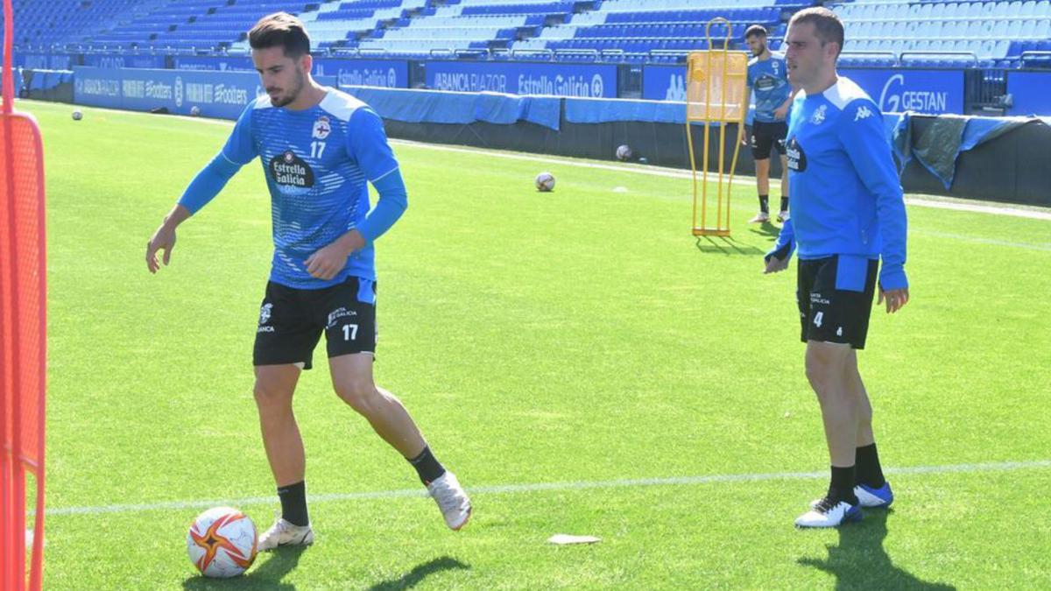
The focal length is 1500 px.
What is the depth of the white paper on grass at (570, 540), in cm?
571.1
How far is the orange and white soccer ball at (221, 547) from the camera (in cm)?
526.6
